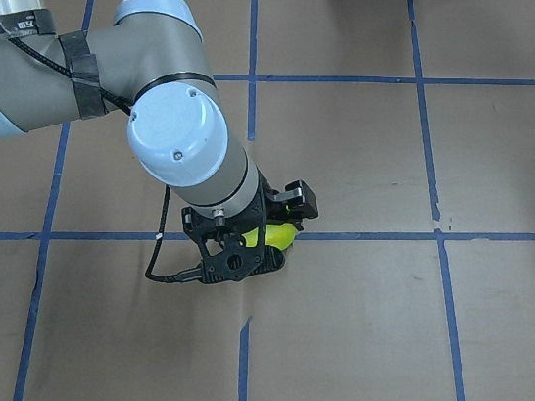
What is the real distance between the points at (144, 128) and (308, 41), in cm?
49.5
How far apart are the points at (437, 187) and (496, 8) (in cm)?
32.9
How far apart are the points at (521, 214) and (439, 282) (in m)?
0.151
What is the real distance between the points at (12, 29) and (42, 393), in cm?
41.3
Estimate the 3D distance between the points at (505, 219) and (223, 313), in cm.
37.6
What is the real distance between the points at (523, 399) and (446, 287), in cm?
14.8
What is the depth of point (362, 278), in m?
0.830
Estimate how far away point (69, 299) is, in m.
0.803
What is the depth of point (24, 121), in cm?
59.7
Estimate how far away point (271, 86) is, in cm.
95.7
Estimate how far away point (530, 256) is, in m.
0.861
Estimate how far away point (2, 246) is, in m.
0.832
